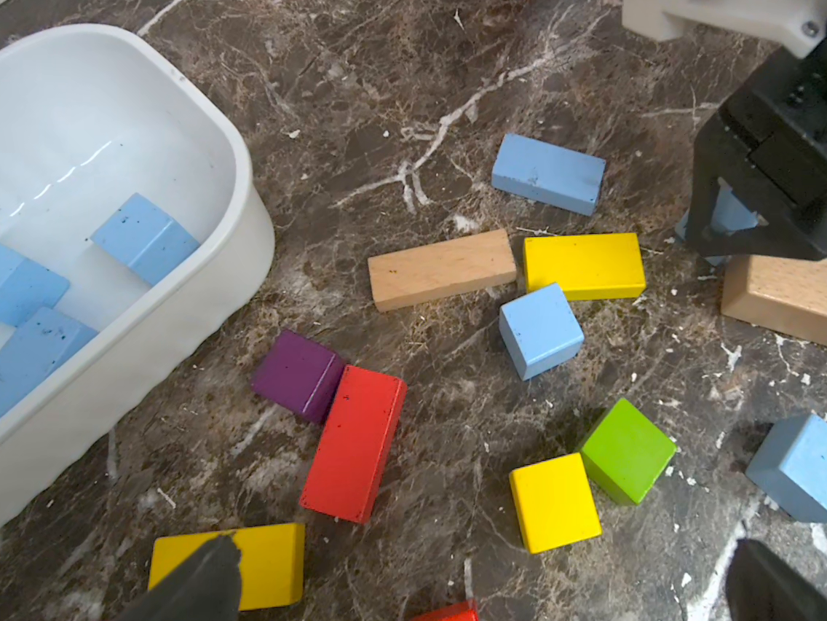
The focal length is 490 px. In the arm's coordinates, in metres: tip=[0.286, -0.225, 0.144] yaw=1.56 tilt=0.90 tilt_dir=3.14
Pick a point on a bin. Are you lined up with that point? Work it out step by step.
Bin: pixel (213, 121)
Where the gripper would land if lowered vertically: (489, 541)
Gap right in the picture: about -0.126 m
Gap up in the picture: about 0.165 m
Picture right, in the arm's axes = (cos(yaw), sin(yaw)) = (cos(1.56), sin(1.56)) = (0.011, 1.000)
Picture up, in the arm's axes = (-sin(yaw), cos(yaw)) = (-1.000, 0.011)
Move = gap right * picture right + gap up * picture up = -0.126 * (0.011, 1.000) + 0.165 * (-1.000, 0.011) = (-0.166, -0.124) m
New position = tip + move = (0.286, -0.225) + (-0.166, -0.124) = (0.120, -0.349) m
Distance to move = sqrt((-0.166)^2 + (-0.124)^2) = 0.207 m
Lined up (within 0.02 m)? 0.207 >= 0.02, so no
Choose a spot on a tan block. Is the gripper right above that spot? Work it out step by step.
Tan block: pixel (796, 300)
Where the gripper would land if lowered vertically: (489, 541)
Gap right in the picture: about 0.146 m
Gap up in the picture: about 0.096 m
Picture right, in the arm's axes = (cos(yaw), sin(yaw)) = (cos(1.56), sin(1.56)) = (0.011, 1.000)
Picture up, in the arm's axes = (-sin(yaw), cos(yaw)) = (-1.000, 0.011)
Move = gap right * picture right + gap up * picture up = 0.146 * (0.011, 1.000) + 0.096 * (-1.000, 0.011) = (-0.094, 0.147) m
New position = tip + move = (0.286, -0.225) + (-0.094, 0.147) = (0.192, -0.078) m
Distance to move = sqrt((-0.094)^2 + 0.147^2) = 0.174 m
Lined up (within 0.02 m)? 0.174 >= 0.02, so no
